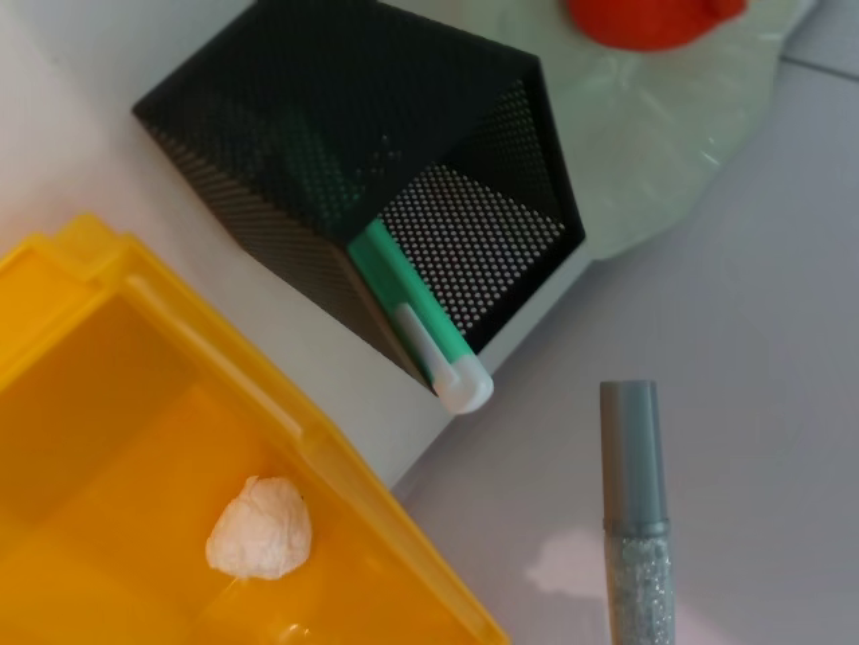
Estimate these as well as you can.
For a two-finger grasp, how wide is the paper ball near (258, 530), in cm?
Maybe 4.0 centimetres.

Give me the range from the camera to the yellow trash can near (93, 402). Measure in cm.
Close to 28.8 centimetres.

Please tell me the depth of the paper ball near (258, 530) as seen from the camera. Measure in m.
0.331 metres.

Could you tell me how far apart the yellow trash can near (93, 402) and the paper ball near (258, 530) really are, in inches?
Straight line: 3.4 inches.

